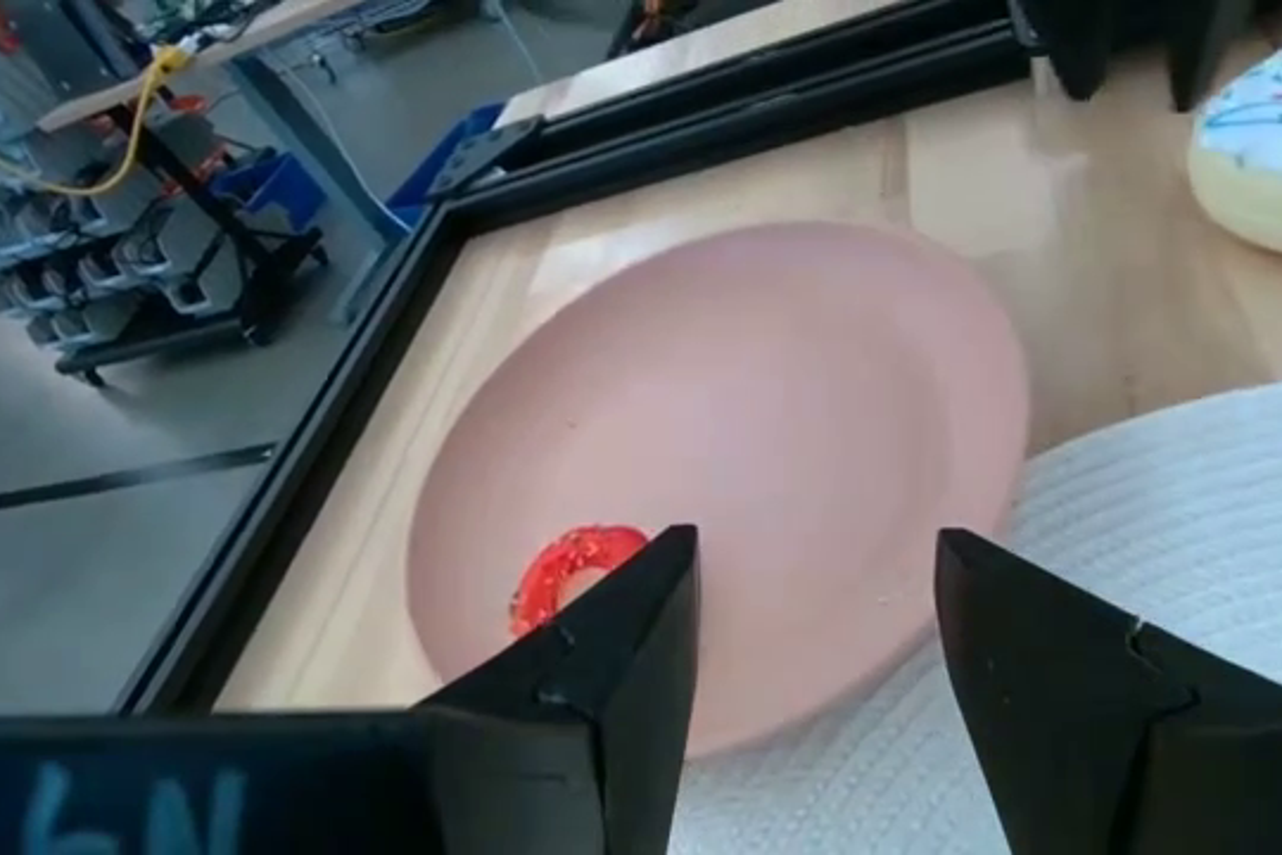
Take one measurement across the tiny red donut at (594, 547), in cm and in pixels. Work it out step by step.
Actual size ≈ 3.7 cm
Opposite edges: (511, 609), (620, 528)
Size in pixels = √((620 - 511)² + (609 - 528)²) = 136 px
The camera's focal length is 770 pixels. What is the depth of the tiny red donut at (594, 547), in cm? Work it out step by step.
Depth = focal length · actual size / size in pixels = 770 · 3.7 / 136 = 20.9 cm
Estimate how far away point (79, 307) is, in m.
2.483
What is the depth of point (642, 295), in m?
0.303
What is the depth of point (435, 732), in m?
0.037
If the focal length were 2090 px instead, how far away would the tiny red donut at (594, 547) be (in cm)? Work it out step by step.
Depth = focal length · actual size / size in pixels = 2090 · 3.7 / 136 = 56.9 cm
